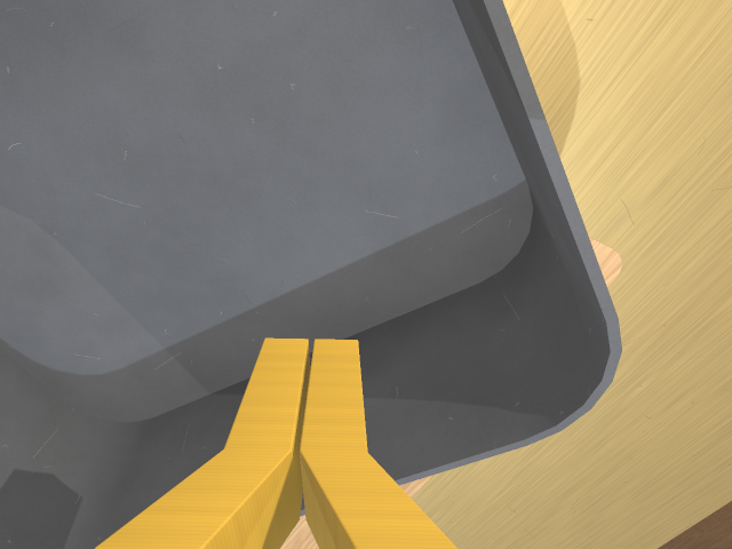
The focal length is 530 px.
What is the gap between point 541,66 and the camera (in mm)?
182

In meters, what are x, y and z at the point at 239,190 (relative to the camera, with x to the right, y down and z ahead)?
(-0.050, -0.033, 0.207)

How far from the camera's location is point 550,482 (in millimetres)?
311

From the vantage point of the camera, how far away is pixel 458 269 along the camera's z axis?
226 mm

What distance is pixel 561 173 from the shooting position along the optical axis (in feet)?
0.367

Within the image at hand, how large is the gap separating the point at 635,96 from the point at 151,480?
0.254m

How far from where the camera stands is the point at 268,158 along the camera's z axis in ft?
0.654

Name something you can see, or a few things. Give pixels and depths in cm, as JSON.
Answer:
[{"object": "bin", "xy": [275, 225], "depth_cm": 21.6}]

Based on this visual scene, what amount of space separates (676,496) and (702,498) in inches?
0.63

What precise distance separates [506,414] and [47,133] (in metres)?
0.192

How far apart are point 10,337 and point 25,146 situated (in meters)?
0.104

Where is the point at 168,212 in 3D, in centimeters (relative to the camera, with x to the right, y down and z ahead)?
(-8.0, -2.5, 21.3)

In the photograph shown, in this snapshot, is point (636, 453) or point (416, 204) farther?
point (636, 453)

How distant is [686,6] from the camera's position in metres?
0.171

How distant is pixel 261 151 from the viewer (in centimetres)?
19.8

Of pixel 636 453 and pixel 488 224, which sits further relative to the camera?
pixel 636 453

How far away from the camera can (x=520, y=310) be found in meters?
0.199

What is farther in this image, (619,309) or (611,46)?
(619,309)
